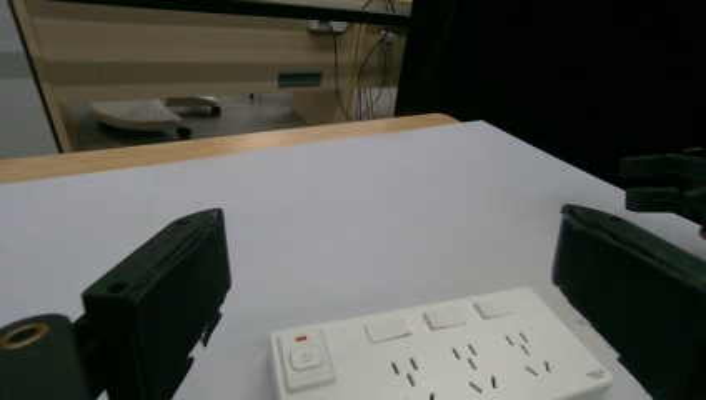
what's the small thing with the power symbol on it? it's a white power button.
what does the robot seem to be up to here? reaching for a power strip
What depth would a depth sensor at the camera report for the spot at (412, 85)? Roughly 64 in.
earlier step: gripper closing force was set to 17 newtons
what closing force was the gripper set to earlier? it was set to 17 newtons.
Could you estimate how far the spot at (337, 209) is from the camera? Roughly 16 in.
How far away from the viewer does the spot at (410, 284) sit? Roughly 12 in.
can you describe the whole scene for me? two black gripper fingers are over a table with a white surface, and a white power strip with a few sockets lies between them. behind the table there's wooden furniture, some hanging cables and part of a wheeled base on the floor. a big black area fills the upper right.
Which is further off, the spot at (32, 130) or the spot near (433, 350)? The spot at (32, 130).
